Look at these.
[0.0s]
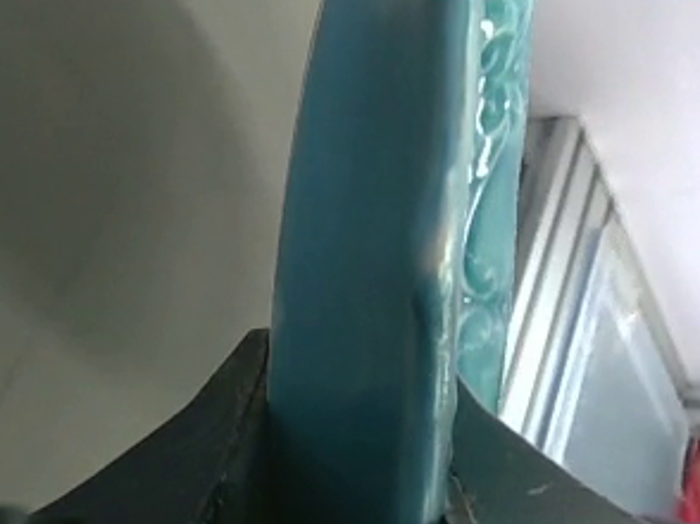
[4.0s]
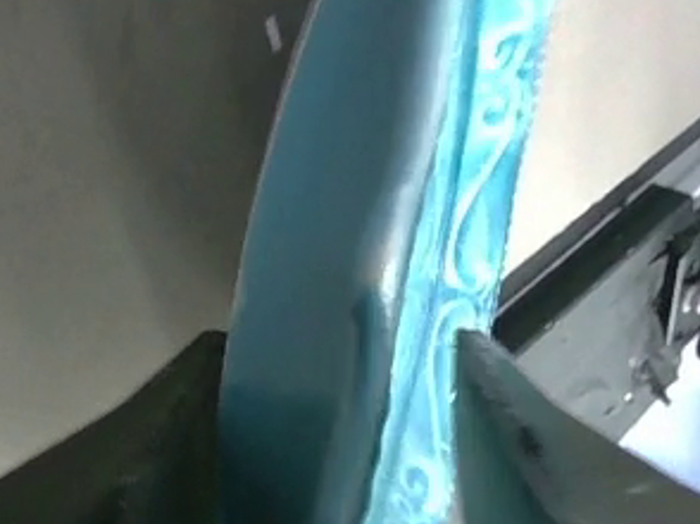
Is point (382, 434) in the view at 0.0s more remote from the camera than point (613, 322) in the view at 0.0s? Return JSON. {"value": false}
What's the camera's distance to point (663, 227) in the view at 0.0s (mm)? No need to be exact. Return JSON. {"value_mm": 569}
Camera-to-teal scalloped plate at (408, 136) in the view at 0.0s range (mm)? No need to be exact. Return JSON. {"value_mm": 92}
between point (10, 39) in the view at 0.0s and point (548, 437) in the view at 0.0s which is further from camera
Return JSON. {"value": "point (548, 437) in the view at 0.0s"}
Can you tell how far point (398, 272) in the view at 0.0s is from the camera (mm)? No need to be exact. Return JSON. {"value_mm": 91}
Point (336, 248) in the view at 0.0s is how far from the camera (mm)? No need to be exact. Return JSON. {"value_mm": 100}
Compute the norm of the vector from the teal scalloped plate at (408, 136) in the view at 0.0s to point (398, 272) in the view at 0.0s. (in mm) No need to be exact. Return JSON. {"value_mm": 13}
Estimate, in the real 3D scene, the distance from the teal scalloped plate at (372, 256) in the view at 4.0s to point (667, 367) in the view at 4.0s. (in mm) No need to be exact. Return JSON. {"value_mm": 364}
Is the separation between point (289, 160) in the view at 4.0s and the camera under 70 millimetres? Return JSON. {"value": false}
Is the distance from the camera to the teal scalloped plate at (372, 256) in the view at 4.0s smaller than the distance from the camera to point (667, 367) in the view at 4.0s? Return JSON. {"value": true}
